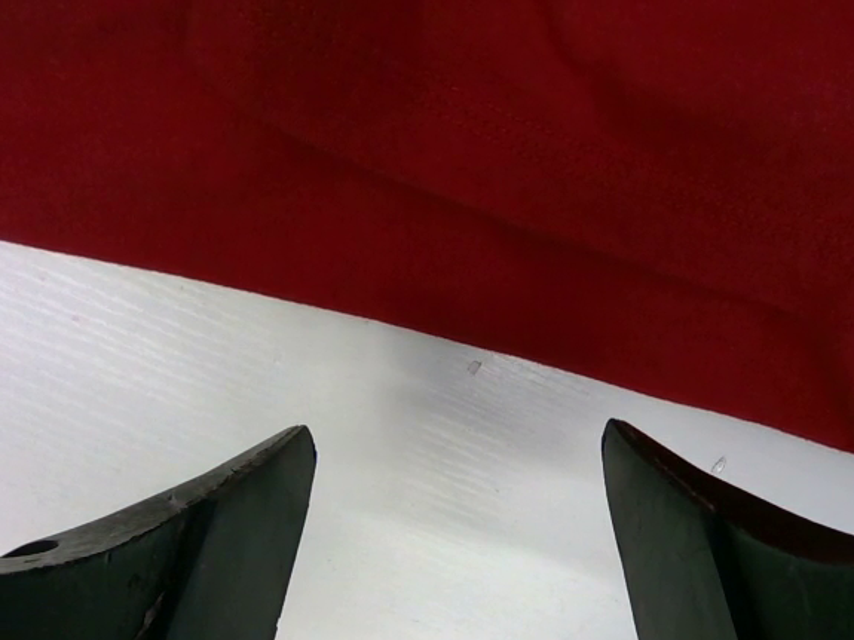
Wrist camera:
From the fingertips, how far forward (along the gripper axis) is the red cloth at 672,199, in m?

0.045 metres or so.

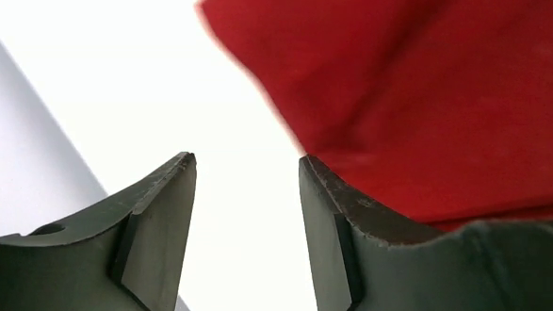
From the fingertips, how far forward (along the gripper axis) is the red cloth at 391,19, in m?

0.052 metres or so.

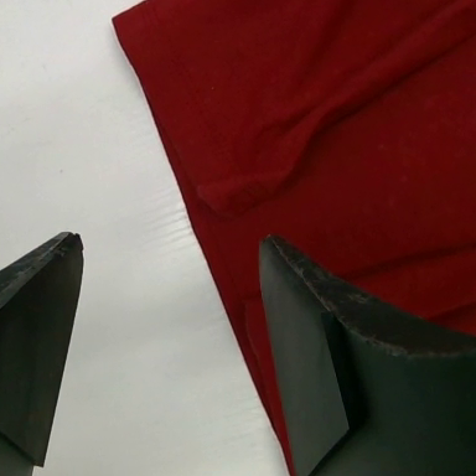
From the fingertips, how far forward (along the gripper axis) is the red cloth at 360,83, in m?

0.095 metres or so.

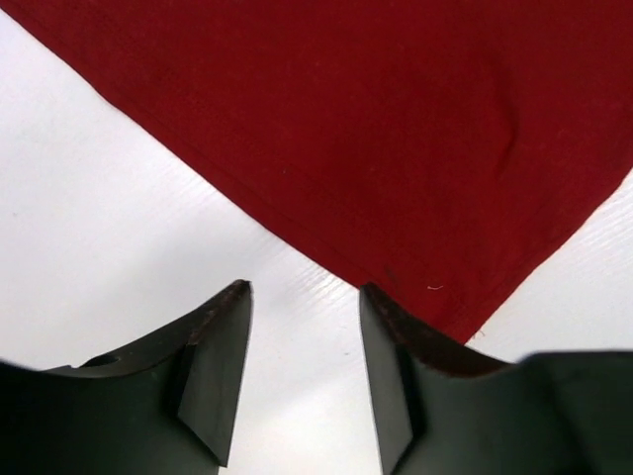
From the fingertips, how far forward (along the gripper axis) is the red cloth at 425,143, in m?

0.082 metres or so.

